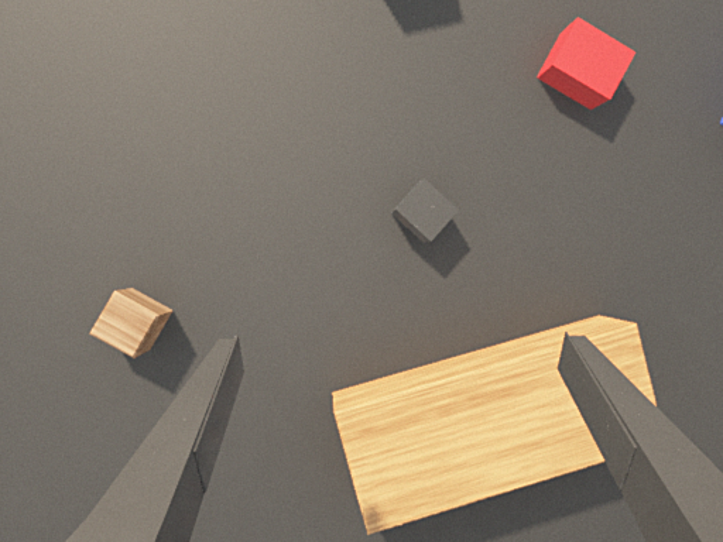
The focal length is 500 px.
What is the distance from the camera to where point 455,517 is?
0.903 feet

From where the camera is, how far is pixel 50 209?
25.6cm

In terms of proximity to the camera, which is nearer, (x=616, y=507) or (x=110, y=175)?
(x=110, y=175)

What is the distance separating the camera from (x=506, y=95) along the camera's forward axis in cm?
27.1

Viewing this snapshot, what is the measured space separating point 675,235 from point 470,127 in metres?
0.129

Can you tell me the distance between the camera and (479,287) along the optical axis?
0.273 m

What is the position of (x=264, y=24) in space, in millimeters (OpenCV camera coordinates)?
(-50, -127, 261)

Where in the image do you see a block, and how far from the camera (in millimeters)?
[424, 211], 250 millimeters

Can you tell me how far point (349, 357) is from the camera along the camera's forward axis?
0.269m

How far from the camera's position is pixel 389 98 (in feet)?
0.875

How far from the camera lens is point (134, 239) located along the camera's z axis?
25.9cm

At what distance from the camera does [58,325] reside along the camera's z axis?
25.8 cm

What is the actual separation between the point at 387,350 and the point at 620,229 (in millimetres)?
145

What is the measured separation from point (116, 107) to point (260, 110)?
0.072 metres

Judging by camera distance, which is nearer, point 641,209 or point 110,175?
point 110,175

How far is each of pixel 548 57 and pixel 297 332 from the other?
0.200 m

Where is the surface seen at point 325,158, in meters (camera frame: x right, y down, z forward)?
(-0.019, -0.059, 0.265)

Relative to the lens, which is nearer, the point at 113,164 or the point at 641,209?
the point at 113,164
